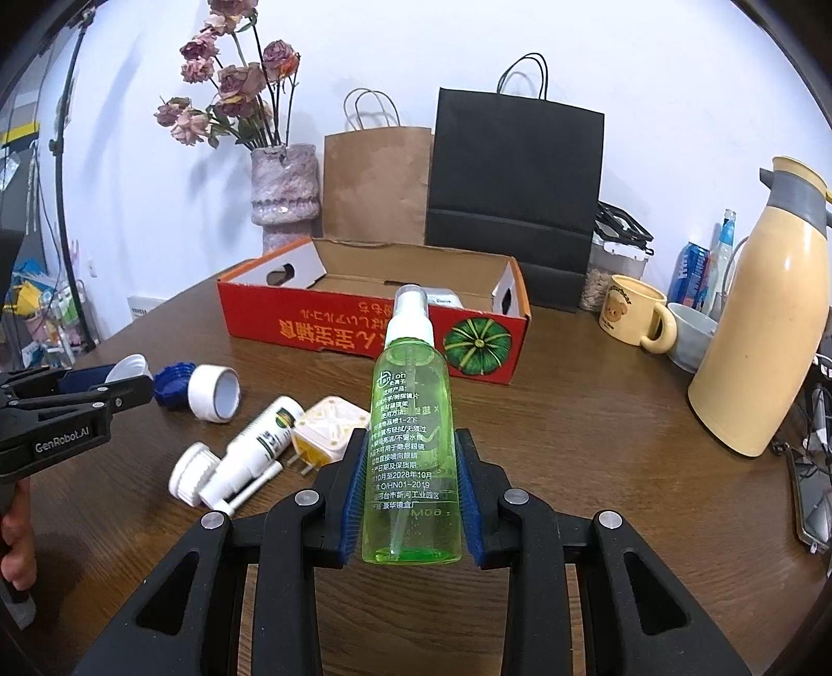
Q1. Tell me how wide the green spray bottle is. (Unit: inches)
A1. The breadth of the green spray bottle is about 1.1 inches.

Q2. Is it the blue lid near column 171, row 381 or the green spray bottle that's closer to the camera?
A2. Weighing the blue lid near column 171, row 381 against the green spray bottle for camera distance, the nearer is the green spray bottle.

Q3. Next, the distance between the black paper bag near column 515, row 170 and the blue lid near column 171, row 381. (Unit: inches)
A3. The straight-line distance between the black paper bag near column 515, row 170 and the blue lid near column 171, row 381 is 19.4 inches.

